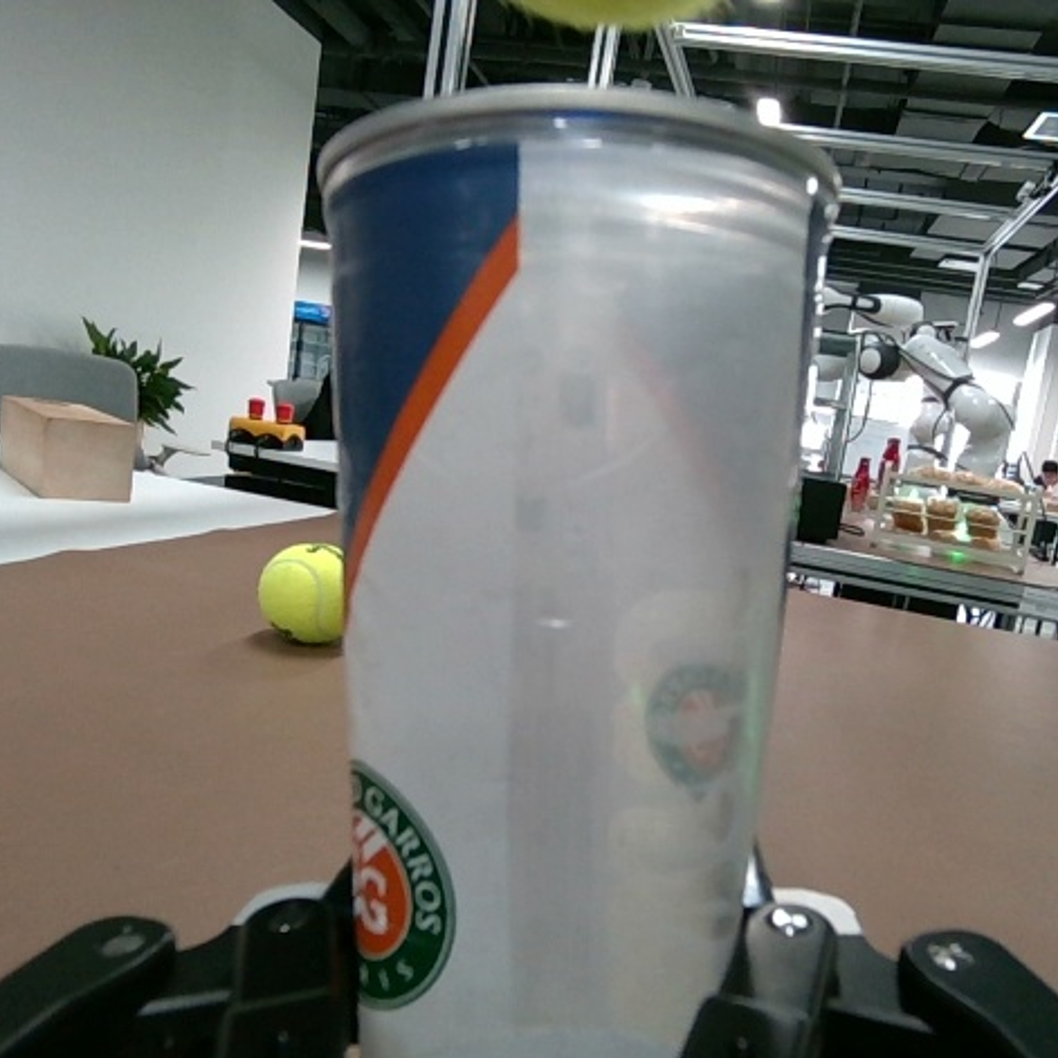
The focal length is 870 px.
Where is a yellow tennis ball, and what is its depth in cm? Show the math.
Pixel: (302, 582)
Edge pixels: (301, 544), (301, 641)
Span in pixels = 641 - 544 = 97 px
Physical span ≈ 6.3 cm
Distance from the camera = focal length × physical span / span in pixels = 870 × 6.3 / 97 = 56.5 cm
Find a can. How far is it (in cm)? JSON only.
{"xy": [580, 270], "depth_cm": 9.2}
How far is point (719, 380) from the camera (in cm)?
9.8
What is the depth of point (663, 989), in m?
0.107
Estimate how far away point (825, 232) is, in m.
0.105
